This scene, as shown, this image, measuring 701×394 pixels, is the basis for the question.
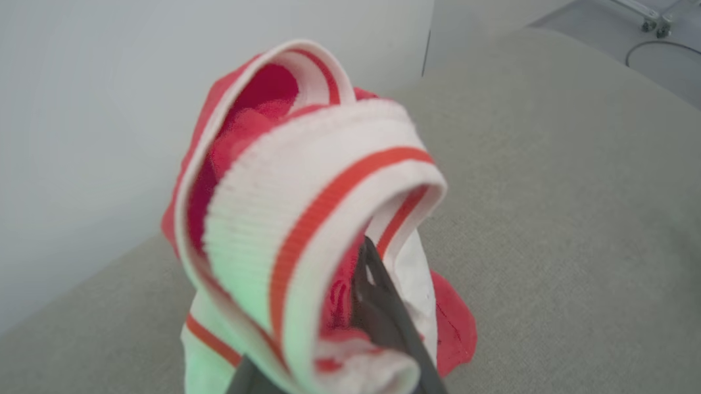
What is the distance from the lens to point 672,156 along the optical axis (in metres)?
0.394

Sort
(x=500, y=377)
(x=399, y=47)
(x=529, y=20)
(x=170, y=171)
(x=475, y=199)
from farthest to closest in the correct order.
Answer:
1. (x=529, y=20)
2. (x=399, y=47)
3. (x=170, y=171)
4. (x=475, y=199)
5. (x=500, y=377)

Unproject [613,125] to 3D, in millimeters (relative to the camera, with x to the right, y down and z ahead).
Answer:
(342, -92, 418)

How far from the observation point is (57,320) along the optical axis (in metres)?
0.313

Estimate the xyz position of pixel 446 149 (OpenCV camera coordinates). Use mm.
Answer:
(116, -58, 398)

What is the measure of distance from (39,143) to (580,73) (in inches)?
27.97

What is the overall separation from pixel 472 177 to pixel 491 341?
17.2 cm

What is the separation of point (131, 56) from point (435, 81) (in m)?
0.390

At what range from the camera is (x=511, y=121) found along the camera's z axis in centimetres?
42.2

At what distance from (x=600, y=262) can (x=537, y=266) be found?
0.066m

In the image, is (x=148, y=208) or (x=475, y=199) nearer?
(x=475, y=199)

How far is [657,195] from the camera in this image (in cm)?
36.2

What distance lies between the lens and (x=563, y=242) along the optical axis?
32.9 centimetres

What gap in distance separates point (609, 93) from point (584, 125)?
0.309ft

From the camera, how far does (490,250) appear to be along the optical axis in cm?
32.4

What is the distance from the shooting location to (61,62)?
0.945 feet

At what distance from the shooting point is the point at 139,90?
356 mm

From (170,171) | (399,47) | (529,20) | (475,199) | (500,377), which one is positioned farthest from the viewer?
(529,20)

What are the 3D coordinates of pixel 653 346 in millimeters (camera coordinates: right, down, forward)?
(271, 134, 285)

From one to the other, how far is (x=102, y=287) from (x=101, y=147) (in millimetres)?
166

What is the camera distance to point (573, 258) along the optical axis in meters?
0.321

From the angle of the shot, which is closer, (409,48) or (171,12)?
(171,12)

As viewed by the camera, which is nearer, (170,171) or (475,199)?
(475,199)
